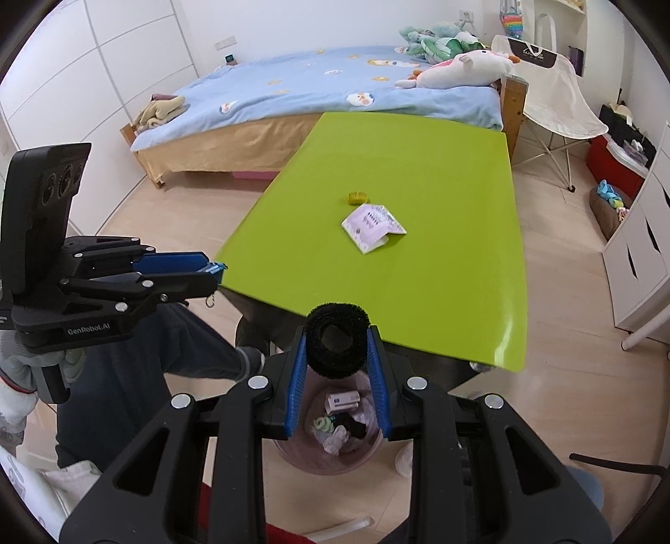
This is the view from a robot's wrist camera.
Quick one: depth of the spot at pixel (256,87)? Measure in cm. 97.6 centimetres.
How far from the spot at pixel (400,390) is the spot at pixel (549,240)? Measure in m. 1.032 metres.
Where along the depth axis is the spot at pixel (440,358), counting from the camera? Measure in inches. 10.2 inches.
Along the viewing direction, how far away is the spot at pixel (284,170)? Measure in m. 0.498 metres.
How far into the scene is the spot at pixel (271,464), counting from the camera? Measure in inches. 19.7 inches.
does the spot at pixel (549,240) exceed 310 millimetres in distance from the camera Yes.
